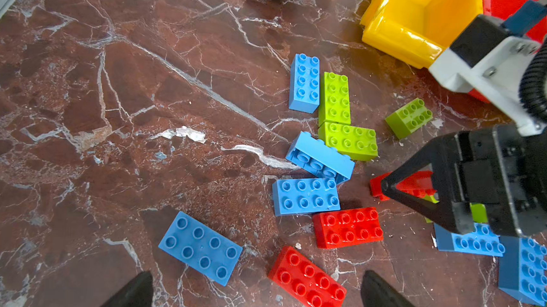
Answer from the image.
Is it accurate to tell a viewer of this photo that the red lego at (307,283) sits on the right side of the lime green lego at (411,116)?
no
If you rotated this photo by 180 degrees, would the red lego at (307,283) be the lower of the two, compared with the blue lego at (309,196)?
no
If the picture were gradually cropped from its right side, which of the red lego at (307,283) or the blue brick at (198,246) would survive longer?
the blue brick
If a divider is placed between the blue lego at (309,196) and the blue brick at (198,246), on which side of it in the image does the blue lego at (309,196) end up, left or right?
right
